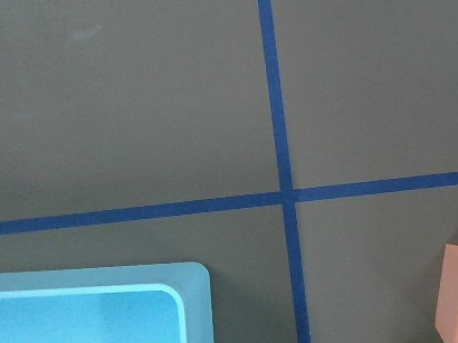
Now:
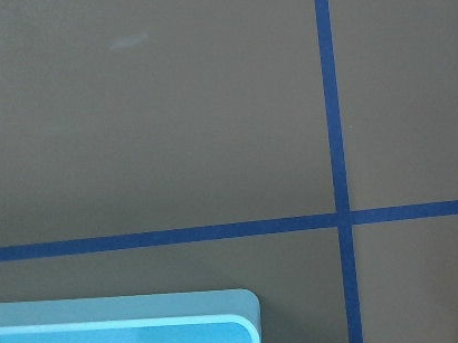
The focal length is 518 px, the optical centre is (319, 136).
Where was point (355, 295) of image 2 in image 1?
[299, 268]
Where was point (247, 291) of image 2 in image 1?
[197, 263]
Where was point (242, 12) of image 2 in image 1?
[190, 4]
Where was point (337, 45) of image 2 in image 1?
[280, 32]
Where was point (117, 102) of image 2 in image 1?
[76, 90]
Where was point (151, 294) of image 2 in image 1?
[111, 267]
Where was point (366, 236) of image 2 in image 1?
[309, 213]
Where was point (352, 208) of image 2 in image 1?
[295, 187]
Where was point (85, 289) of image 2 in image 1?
[51, 263]
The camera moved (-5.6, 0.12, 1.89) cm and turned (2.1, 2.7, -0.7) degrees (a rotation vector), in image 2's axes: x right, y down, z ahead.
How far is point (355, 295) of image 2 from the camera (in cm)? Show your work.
In image 1: (299, 268)
Lens distortion: small
Without the rotation = (299, 268) rotated by (-2.1, -2.7, 0.7) degrees = (272, 288)
Parallax in x = 272 - 355 = -83 px
Pixels from centre = 272 - 319 = -47 px
Depth = (focal length * move right - pixels from centre * move ahead) / parallax = (518 * (-5.6) - (-47) * 1.89) / (-83) = (-2900.8 - (-88.83)) / (-83) = -2811.97 / (-83) = 33.9 cm
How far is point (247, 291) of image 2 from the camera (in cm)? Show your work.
In image 1: (197, 263)
Lens distortion: small
Without the rotation = (197, 263) rotated by (-2.1, -2.7, 0.7) degrees = (168, 283)
Parallax in x = 168 - 247 = -79 px
Pixels from centre = 168 - 319 = -151 px
Depth = (focal length * move right - pixels from centre * move ahead) / parallax = (518 * (-5.6) - (-151) * 1.89) / (-79) = (-2900.8 - (-285.39)) / (-79) = -2615.41 / (-79) = 33.1 cm
